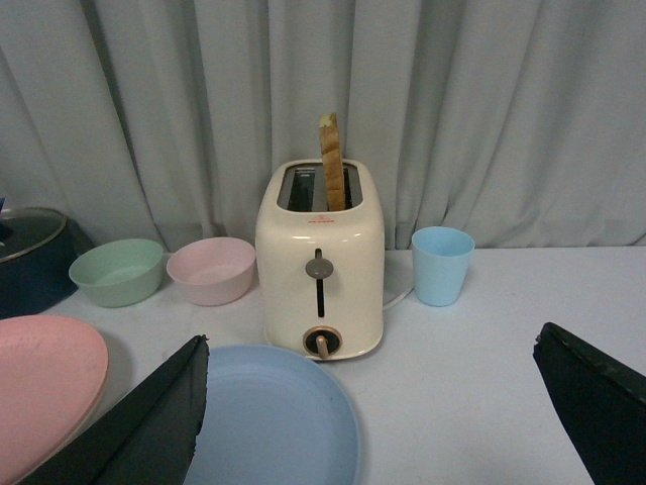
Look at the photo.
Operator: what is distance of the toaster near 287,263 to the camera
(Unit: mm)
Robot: 372
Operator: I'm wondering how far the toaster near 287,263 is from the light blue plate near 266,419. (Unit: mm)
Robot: 148
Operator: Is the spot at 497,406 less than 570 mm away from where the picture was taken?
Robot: yes
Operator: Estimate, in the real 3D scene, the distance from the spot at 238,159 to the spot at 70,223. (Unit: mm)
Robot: 282
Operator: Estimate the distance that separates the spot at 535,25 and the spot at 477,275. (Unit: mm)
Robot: 315
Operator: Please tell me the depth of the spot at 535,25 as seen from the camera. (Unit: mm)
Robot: 450
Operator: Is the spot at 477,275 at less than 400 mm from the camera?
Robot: no
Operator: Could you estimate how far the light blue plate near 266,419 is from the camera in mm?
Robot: 375
